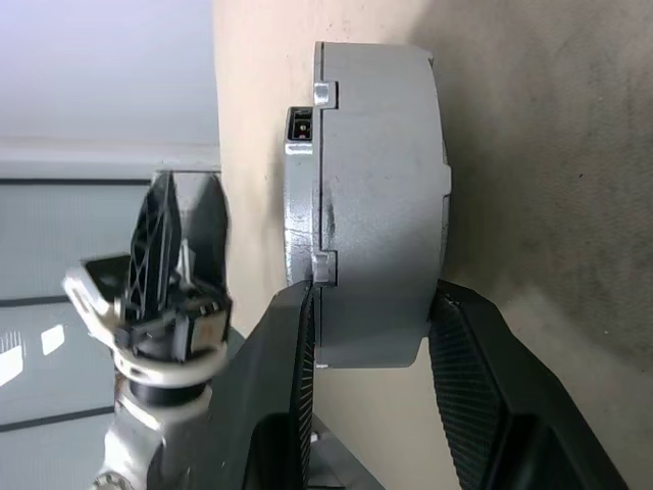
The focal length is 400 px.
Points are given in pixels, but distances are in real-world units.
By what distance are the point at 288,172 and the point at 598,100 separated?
6.3 centimetres

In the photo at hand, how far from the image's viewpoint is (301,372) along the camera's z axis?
6.4 cm

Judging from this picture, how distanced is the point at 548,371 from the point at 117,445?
0.837 ft

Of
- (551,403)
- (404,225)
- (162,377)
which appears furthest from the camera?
(162,377)

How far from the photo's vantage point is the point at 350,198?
83 millimetres

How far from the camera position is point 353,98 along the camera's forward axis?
89 millimetres

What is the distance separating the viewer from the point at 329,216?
83mm

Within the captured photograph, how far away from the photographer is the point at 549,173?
0.09 m

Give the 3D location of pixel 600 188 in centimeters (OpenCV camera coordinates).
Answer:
(5.5, -1.1, 7.8)

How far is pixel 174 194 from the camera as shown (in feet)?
0.59

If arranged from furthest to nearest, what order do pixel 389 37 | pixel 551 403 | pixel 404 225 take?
pixel 389 37 > pixel 404 225 > pixel 551 403

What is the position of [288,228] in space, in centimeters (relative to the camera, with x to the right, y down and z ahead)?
(-0.7, -0.4, 9.1)

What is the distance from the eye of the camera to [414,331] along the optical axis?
9.2 cm

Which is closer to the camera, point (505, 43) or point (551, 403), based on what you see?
point (551, 403)

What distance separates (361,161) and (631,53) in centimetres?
5.2

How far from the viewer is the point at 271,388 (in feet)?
0.20

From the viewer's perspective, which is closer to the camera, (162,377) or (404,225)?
(404,225)

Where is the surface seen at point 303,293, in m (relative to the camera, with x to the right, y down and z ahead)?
(-0.004, 0.010, 0.081)

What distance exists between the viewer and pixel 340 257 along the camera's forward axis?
0.08 m

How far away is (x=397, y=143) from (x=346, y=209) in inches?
0.70

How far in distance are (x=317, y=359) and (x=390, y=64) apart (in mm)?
74

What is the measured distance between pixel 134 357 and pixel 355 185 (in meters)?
0.18

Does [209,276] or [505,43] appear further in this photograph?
[209,276]
